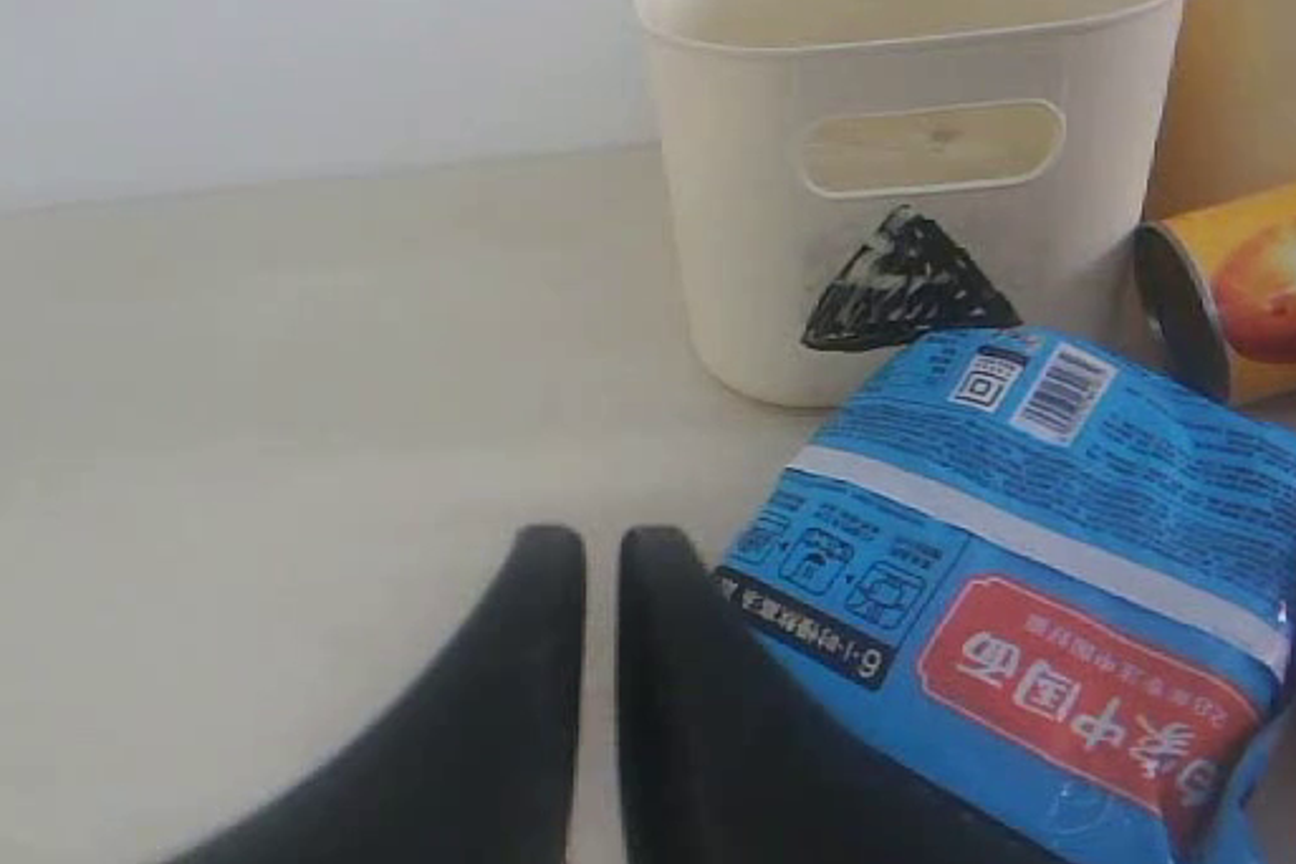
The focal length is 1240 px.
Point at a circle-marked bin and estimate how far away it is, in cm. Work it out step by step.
Pixel: (910, 51)
Edge pixels: (664, 158), (1165, 74)
Size in the image = sqrt((1165 - 664)**2 + (158 - 74)**2) = 508 px
Real size ~ 15.4 cm
Depth = focal length * real size / size in the image = 1240 * 15.4 / 508 = 37.6 cm
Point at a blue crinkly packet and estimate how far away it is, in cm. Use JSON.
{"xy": [1039, 564], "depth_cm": 28.6}
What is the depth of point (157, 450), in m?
0.483
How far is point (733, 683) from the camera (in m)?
0.083
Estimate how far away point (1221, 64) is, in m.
0.458
